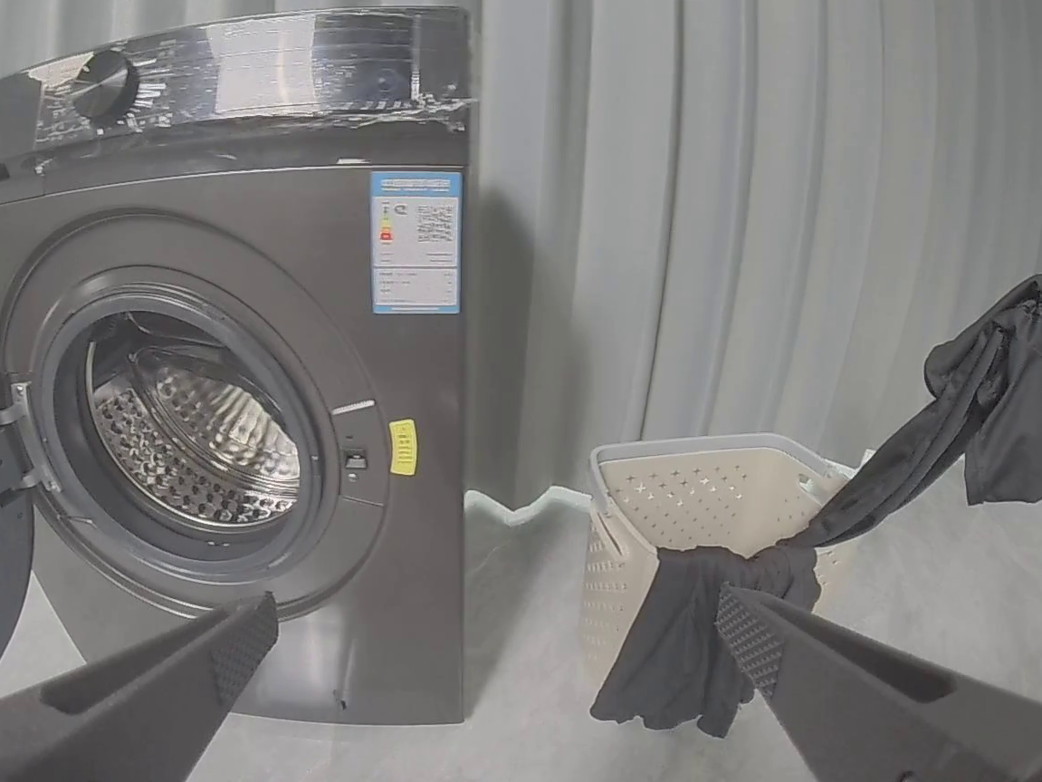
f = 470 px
If the small yellow sticker at [400, 429] were pushed to the cream laundry basket at [708, 491], would it move closer to the viewer or farther from the viewer? Answer: farther
versus the blue-and-white rectangular sticker at [418, 206], is the cream laundry basket at [708, 491] farther or closer in camera depth? Answer: farther
The washing machine at [189, 390] is the target. Does the small yellow sticker at [400, 429] need to go farther from the camera or closer to it to reach it? Answer with one word. Answer: farther
